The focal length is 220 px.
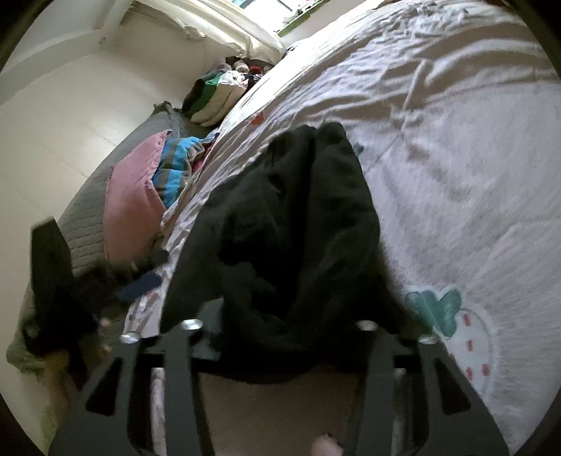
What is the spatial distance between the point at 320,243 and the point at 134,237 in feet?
2.70

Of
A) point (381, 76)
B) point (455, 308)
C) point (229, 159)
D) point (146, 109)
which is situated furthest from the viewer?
point (146, 109)

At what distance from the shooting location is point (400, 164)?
13.3 centimetres

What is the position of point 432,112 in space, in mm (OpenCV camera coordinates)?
(123, -95, 120)

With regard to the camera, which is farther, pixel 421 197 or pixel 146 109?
pixel 146 109

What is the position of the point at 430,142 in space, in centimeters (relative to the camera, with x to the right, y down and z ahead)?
(10.8, -6.2, 11.5)

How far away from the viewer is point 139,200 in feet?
2.18

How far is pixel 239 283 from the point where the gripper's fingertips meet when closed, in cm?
3.4

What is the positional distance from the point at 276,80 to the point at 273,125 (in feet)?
1.92

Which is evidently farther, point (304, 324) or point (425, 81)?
point (425, 81)

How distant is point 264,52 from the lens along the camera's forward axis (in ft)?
5.65

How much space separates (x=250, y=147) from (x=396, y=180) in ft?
1.16

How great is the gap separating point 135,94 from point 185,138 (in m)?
1.52

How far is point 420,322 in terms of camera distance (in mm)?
73

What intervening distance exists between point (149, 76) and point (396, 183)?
9.618ft

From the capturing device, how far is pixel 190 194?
2.091 ft

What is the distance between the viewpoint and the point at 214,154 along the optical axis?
60.1 centimetres

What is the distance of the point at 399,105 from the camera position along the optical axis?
0.15 meters

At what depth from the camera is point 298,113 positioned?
0.31 metres

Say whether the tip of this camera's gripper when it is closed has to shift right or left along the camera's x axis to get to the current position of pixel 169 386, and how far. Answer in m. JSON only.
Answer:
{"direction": "left", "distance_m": 0.033}

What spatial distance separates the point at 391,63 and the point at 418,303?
0.28 metres

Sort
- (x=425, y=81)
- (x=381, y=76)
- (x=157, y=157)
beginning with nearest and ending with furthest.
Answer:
(x=425, y=81) → (x=381, y=76) → (x=157, y=157)

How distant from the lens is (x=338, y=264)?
0.310 feet

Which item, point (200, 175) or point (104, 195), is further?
point (104, 195)

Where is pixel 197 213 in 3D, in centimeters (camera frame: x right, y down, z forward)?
(-20.4, -4.4, 51.3)

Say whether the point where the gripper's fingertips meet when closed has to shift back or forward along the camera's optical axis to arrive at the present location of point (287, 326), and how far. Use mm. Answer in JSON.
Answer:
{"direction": "back", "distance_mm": 35}

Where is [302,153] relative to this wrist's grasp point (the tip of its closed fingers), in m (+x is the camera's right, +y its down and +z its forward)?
(0.017, -0.093, 0.021)
